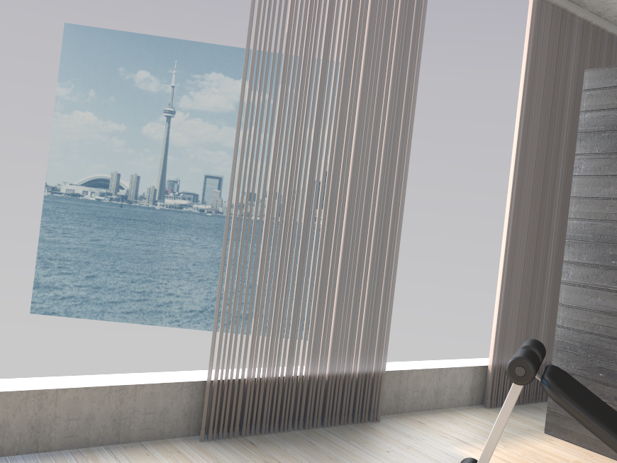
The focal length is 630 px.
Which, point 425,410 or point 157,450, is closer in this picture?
point 157,450

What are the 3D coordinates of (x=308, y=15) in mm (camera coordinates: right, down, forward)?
(2, -1074, 3117)

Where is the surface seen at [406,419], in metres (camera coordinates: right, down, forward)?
(0.57, 1.09, 3.65)

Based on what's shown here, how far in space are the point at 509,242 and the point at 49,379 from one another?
9.34 feet

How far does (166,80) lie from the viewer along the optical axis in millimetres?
32111

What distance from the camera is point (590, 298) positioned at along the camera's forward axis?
3.51 meters

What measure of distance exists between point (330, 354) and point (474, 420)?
3.55 feet

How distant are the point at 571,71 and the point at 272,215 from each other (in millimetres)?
2637

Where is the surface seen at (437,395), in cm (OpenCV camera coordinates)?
(81, 102, 392)

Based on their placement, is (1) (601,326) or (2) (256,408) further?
(1) (601,326)

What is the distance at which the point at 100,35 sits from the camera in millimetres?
31814

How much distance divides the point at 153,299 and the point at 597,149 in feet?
100

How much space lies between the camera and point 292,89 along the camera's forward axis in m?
3.06

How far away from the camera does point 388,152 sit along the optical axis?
3451mm

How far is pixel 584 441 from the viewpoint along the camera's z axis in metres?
3.47

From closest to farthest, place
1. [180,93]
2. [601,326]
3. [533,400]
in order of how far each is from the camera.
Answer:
1. [601,326]
2. [533,400]
3. [180,93]

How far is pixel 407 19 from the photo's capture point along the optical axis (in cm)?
346

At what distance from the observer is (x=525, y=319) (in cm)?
425

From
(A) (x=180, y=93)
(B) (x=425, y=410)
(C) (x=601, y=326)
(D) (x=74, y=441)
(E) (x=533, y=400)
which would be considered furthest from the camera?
(A) (x=180, y=93)

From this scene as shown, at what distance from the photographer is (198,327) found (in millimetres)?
32460

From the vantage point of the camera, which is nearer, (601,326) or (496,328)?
(601,326)

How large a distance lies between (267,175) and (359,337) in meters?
1.05

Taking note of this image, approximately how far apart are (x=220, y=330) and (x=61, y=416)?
75cm
